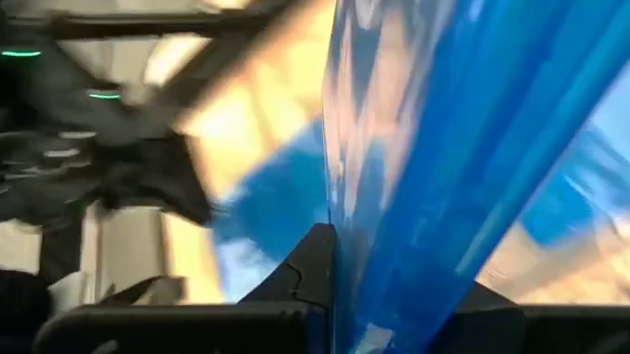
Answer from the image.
Let me know the depth of the spot at pixel (199, 99). Give it in cm. Round it. 48 centimetres
distance camera the spot at pixel (572, 268)
Give it in cm. Round it. 20 centimetres
i need the depth for the spot at pixel (121, 156)
Give it in cm. Round it. 28 centimetres
Please report the distance between the lens and the spot at pixel (20, 9). Give it in cm. Round it. 25 centimetres
Any idea how far the spot at pixel (139, 212) is from the spot at pixel (572, 268) (cm)? Round it. 47 centimetres
Distance, the spot at pixel (180, 315) to the spot at pixel (261, 67) (cm)? Round it. 42 centimetres
What is the distance between the spot at pixel (199, 99) and the spot at pixel (121, 156), measured point to point (cm)? Round it. 22 centimetres
